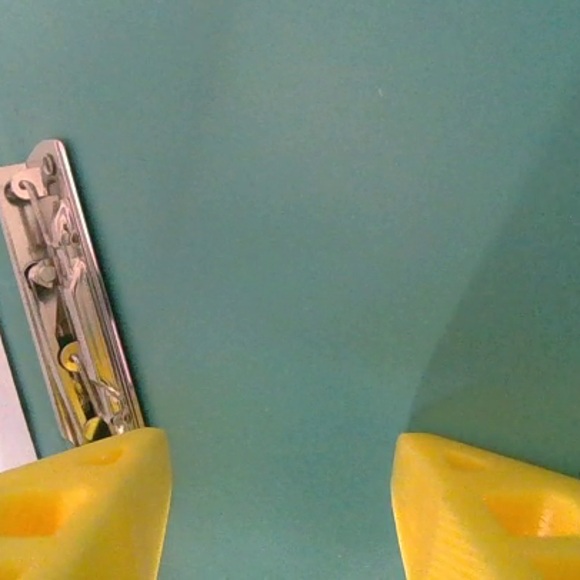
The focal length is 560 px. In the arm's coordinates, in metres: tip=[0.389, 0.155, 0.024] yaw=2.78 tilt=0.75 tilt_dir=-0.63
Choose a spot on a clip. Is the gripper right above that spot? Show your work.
Clip: pixel (60, 309)
Where the gripper would land: (329, 428)
Gap right in the picture ≈ -0.086 m
Gap up in the picture ≈ 0.003 m
Picture right, in the arm's axes = (cos(yaw), sin(yaw)) = (cos(2.78), sin(2.78)) = (-0.935, 0.354)
Picture up, in the arm's axes = (-sin(yaw), cos(yaw)) = (-0.354, -0.935)
Move = gap right × picture right + gap up × picture up = -0.086 × (-0.935, 0.354) + 0.003 × (-0.354, -0.935) = (0.079, -0.033) m
New position = tip + move = (0.389, 0.155) + (0.079, -0.033) = (0.468, 0.122) m
Length of the move = √(0.079² + (-0.033)²) = 0.086 m
Lined up (within 0.02 m)? 0.086 ≥ 0.02, so no
